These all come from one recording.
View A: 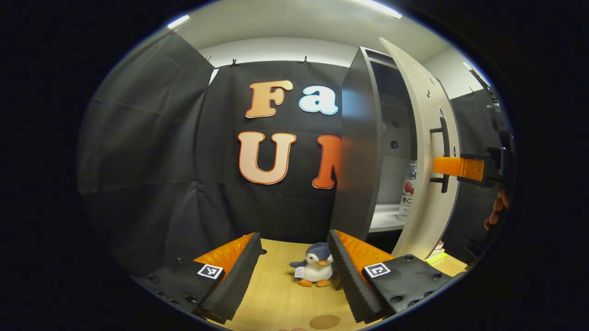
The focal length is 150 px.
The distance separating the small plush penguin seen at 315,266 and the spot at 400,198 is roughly 20.6 inches.
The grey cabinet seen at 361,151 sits 14.9 inches from the camera.
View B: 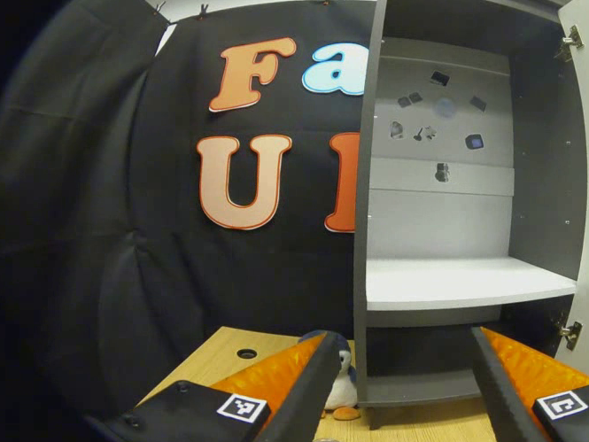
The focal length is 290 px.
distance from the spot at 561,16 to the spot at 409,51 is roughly 16.1 inches
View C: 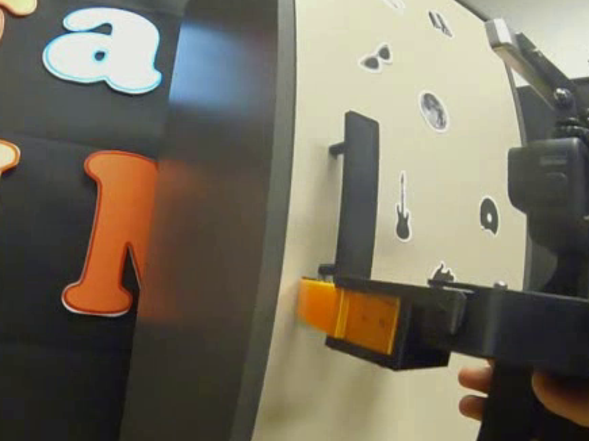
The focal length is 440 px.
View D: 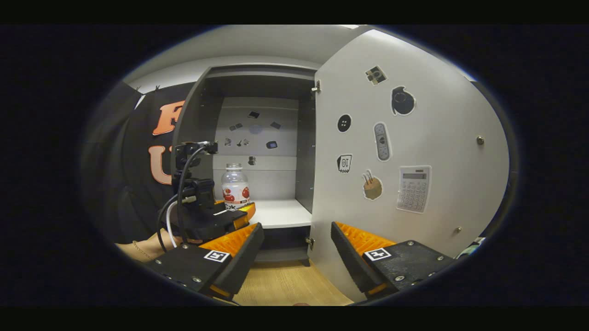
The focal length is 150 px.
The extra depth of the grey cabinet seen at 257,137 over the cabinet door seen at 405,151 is 19.4 inches.
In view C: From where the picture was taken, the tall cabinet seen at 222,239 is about 14.2 inches away.
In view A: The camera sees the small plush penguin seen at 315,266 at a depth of 14.7 inches.
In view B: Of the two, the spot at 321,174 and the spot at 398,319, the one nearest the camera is the spot at 398,319.
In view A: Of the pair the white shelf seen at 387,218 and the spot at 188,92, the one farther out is the spot at 188,92.
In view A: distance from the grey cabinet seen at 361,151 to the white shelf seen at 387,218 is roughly 9.6 inches
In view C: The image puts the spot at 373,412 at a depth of 13.4 inches.
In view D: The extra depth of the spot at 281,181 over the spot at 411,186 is 21.2 inches.
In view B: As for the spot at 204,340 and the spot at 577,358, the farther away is the spot at 204,340.
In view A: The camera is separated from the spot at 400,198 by 22.2 inches.
